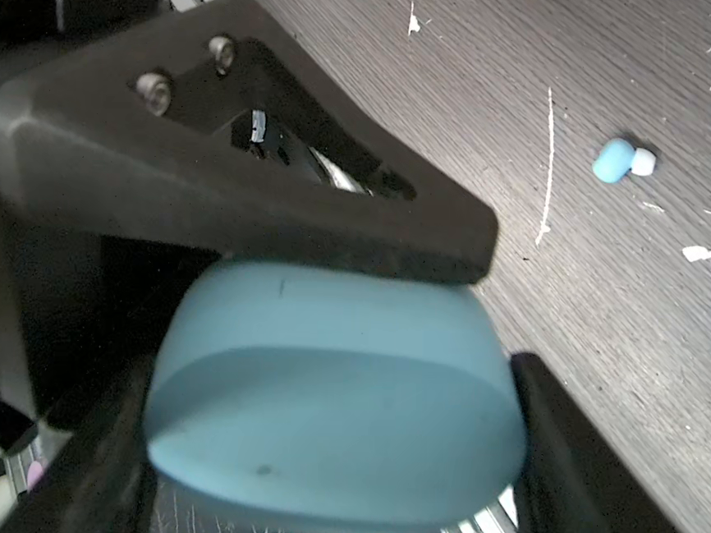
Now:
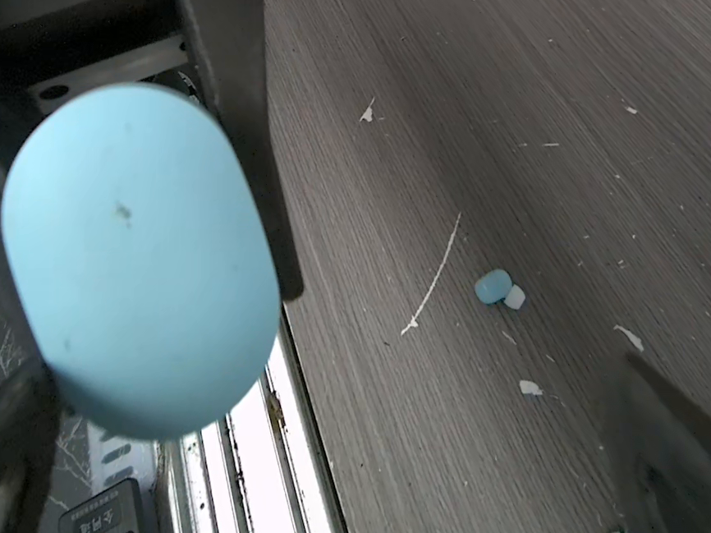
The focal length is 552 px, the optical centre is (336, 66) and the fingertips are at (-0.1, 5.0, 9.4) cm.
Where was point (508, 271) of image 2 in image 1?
[626, 133]
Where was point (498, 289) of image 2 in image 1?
[621, 161]
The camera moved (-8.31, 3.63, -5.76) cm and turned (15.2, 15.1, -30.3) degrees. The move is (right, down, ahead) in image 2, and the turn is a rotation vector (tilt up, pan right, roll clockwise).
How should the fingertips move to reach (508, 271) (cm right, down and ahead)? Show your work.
Same point in image 1: (626, 133)
Lens distortion: small
With the camera's turn undone = (626, 133) rotated by (-15.2, -15.1, 30.3) degrees = (374, 377)
Disparity in x = 374 - 508 = -134 px
Pixels from centre = 374 - 336 = 38 px
Depth = (focal length · move right - pixels from centre · move ahead) / disparity = (552 · (-8.31) - 38 · (-5.76)) / (-134) = (-4587.12 - (-218.88)) / (-134) = -4368.24 / (-134) = 32.6 cm
Right of the camera ≈ 10.2 cm
Down from the camera ≈ 11.4 cm
Offset = (right, down, depth) - fingertips = (10.2, 11.4, 32.6) - (-0.1, 5.0, 9.4) = (10.3, 6.4, 23.2) cm
Is that point where the fingertips would close? no
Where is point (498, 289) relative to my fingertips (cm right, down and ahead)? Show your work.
Same point in image 1: (621, 161)
Lens distortion: small
With the camera's turn undone = (621, 161) rotated by (-15.2, -15.1, 30.3) degrees = (357, 404)
Disparity in x = 357 - 498 = -141 px
Pixels from centre = 357 - 336 = 21 px
Depth = (focal length · move right - pixels from centre · move ahead) / disparity = (552 · (-8.31) - 21 · (-5.76)) / (-141) = (-4587.12 - (-120.96)) / (-141) = -4466.16 / (-141) = 31.7 cm
Right of the camera ≈ 9.4 cm
Down from the camera ≈ 12.0 cm
Offset = (right, down, depth) - fingertips = (9.4, 12.0, 31.7) - (-0.1, 5.0, 9.4) = (9.5, 7.0, 22.3) cm
Is that point where the fingertips would close? no
